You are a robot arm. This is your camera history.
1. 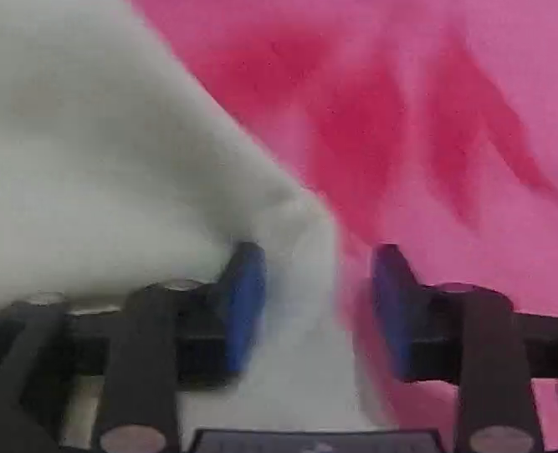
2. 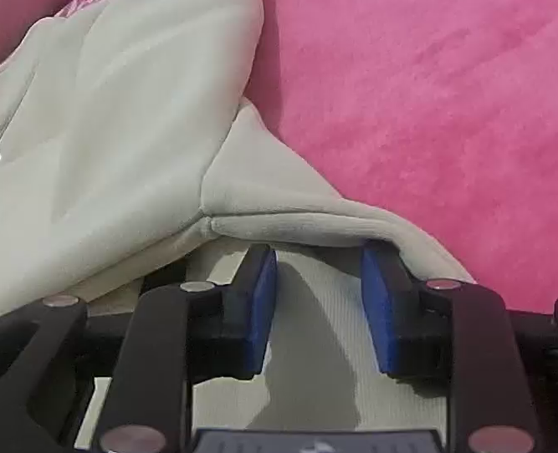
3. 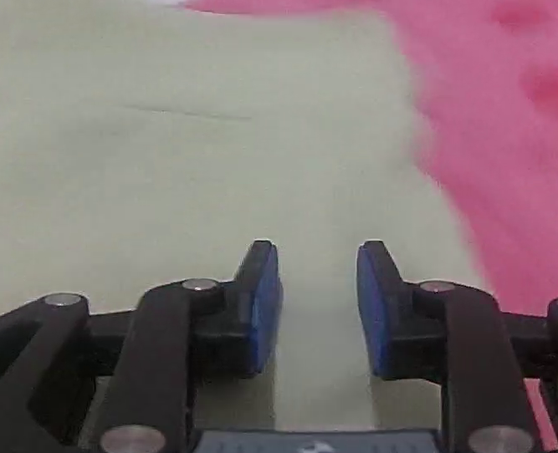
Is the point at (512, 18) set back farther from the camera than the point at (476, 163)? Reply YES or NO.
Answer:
YES
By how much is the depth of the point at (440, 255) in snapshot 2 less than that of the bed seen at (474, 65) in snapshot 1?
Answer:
4.1 inches
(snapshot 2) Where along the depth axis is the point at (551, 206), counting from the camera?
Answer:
5.3 inches
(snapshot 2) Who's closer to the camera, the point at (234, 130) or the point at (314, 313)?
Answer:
The point at (314, 313)
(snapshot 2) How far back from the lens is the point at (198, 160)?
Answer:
6.7 inches
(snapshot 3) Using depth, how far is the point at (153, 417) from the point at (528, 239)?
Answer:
7.2 inches
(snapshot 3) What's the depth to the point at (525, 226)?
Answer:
8.7 inches
